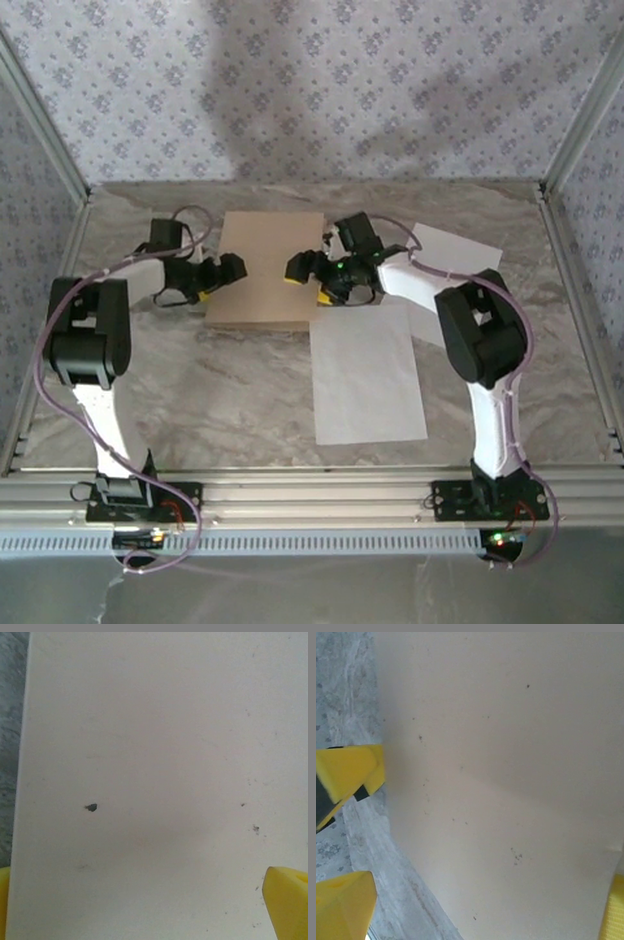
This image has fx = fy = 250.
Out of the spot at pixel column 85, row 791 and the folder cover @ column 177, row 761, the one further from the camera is the folder cover @ column 177, row 761.
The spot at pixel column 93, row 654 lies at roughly 10.0cm from the camera.
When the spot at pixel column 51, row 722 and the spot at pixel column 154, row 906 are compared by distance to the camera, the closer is the spot at pixel column 51, row 722.
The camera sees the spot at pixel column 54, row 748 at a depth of 9.1cm.
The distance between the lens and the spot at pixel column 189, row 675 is 12.7cm.
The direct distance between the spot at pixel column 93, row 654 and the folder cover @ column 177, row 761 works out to 5.8cm.
